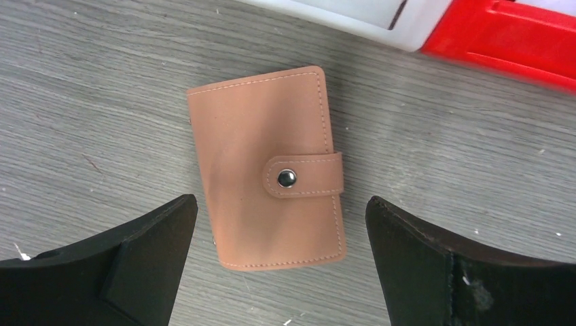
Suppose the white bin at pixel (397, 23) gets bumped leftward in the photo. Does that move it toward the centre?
Yes.

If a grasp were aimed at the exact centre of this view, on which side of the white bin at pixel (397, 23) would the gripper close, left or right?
Left.

